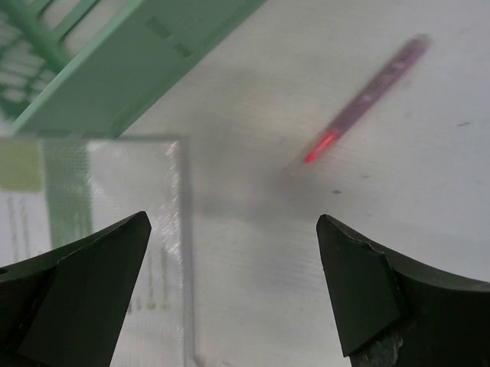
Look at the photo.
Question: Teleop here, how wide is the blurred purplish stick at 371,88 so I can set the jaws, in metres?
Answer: 0.013 metres

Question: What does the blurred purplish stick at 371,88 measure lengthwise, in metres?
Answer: 0.120 metres

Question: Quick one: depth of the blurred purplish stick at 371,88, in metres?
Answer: 0.193 metres

